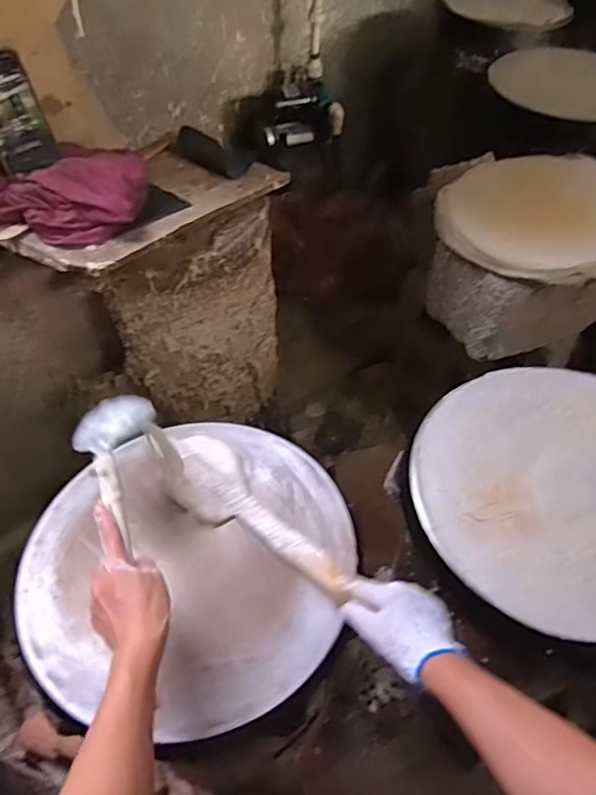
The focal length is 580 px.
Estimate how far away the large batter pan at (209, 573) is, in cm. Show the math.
Edges: (17, 570), (356, 570)
Real size ≈ 41.2 cm
Apparent size = 356 - 17 = 339 px
Distance from the camera = focal length · real size / apparent size = 580 · 41.2 / 339 = 70.5 cm
